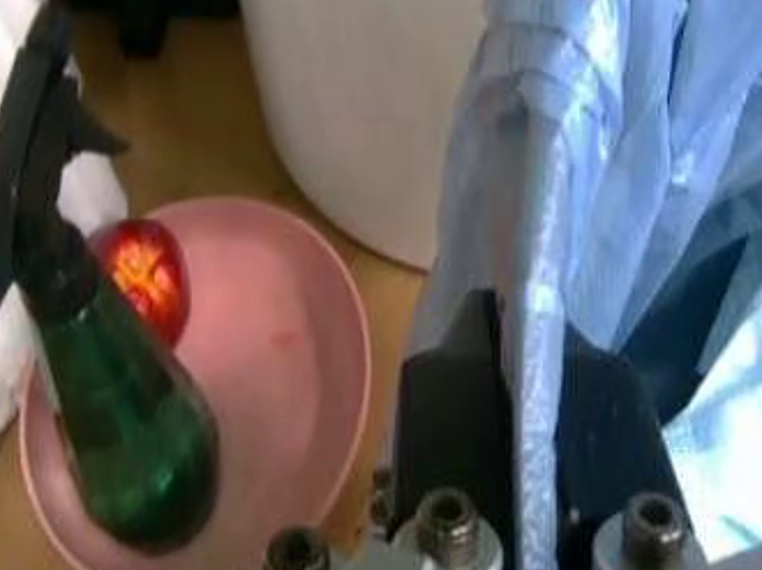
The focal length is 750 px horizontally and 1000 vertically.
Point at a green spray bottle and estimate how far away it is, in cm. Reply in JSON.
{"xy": [135, 421], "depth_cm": 40.2}
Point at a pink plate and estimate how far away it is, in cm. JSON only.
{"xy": [273, 342], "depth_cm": 53.0}
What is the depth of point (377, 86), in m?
0.471
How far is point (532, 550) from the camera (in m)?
0.097
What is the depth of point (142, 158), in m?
0.596
